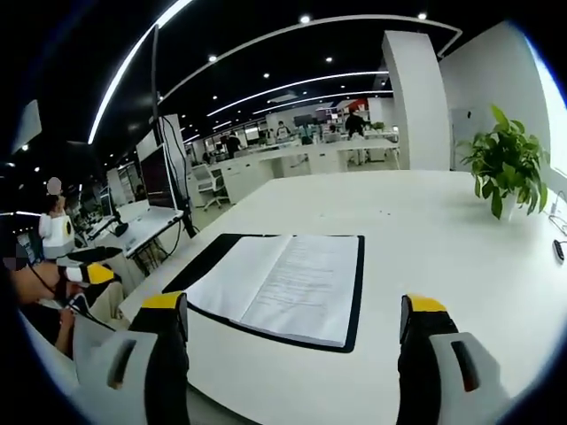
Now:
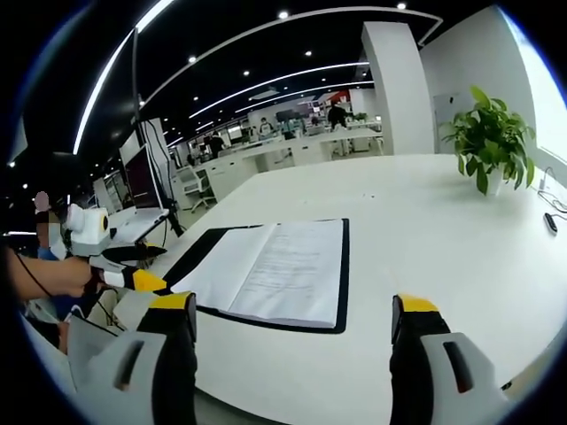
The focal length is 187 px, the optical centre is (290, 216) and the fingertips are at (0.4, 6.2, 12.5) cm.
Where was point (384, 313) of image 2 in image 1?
[391, 335]
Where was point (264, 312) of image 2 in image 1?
[276, 326]
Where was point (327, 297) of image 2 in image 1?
[339, 316]
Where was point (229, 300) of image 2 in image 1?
[241, 311]
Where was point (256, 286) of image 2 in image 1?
[269, 299]
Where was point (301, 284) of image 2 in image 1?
[314, 301]
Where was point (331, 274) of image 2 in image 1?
[344, 293]
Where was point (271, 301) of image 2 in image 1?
[284, 316]
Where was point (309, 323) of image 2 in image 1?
[320, 341]
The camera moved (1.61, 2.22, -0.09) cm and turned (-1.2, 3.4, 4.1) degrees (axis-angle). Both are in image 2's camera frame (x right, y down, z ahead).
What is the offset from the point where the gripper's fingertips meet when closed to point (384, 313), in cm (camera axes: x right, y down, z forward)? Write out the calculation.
In image 1: (391, 335)
Lens distortion: too large to triangulate
Depth ≈ 22.9 cm
Right of the camera ≈ 14.0 cm
Down from the camera ≈ 14.6 cm
From the fingertips = (right, down, depth) − fingertips = (14.0, 14.6, 22.9) − (0.4, 6.2, 12.5) = (13.6, 8.4, 10.4) cm
Between the fingers? no
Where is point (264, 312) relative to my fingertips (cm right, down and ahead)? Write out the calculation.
In image 1: (276, 326)
Lens distortion: too large to triangulate
Depth ≈ 27.5 cm
Right of the camera ≈ -4.3 cm
Down from the camera ≈ 15.6 cm
From the fingertips = (right, down, depth) − fingertips = (-4.3, 15.6, 27.5) − (0.4, 6.2, 12.5) = (-4.7, 9.4, 15.0) cm
Between the fingers? no
